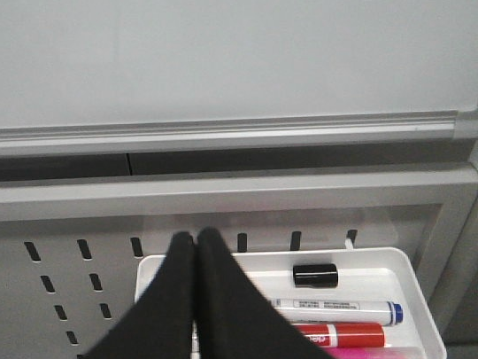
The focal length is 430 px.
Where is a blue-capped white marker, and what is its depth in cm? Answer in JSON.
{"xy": [336, 307], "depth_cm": 29.8}
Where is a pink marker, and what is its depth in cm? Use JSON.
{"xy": [366, 355], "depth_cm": 27.6}
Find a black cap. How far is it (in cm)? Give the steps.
Location: (317, 275)
Edges: (293, 276), (337, 276)
Span in the image = 337 - 293 = 44 px
True span ≈ 3.1 cm
Distance = focal length * true span / span in the image = 430 * 3.1 / 44 = 30.3 cm
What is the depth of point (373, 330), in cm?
28.5
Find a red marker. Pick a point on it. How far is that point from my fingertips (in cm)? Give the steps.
Where the fingertips would meet: at (200, 262), depth ≈ 11.7 cm
Red marker: at (345, 331), depth ≈ 28.5 cm
Forward = object depth - fingertip depth = 28.5 - 11.7 = 16.8 cm
Right of the fingertips ≈ 9.6 cm
Down from the fingertips ≈ 9.0 cm
Distance = sqrt(forward^2 + right^2 + down^2) = sqrt(16.8^2 + 9.6^2 + 9.0^2) = 21.3 cm
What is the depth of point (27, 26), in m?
0.22
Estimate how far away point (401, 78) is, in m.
0.24
